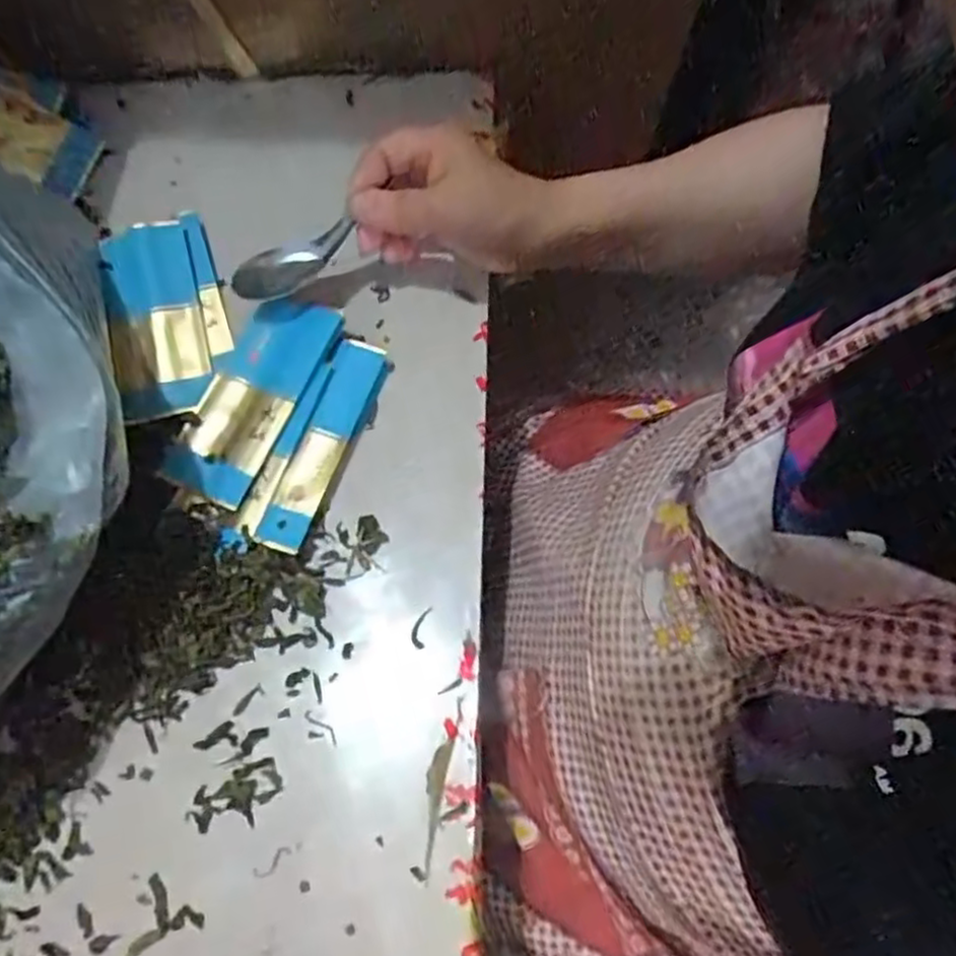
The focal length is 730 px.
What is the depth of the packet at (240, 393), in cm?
41.5
